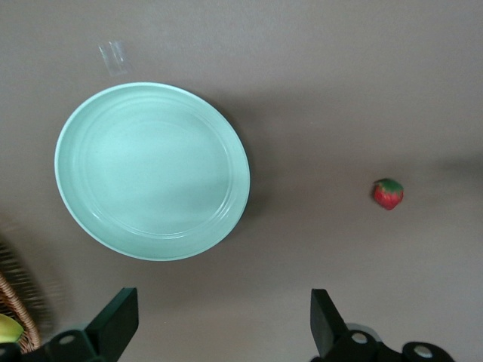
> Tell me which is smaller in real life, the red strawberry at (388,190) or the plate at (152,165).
red strawberry
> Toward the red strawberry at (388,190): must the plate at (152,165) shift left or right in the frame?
right
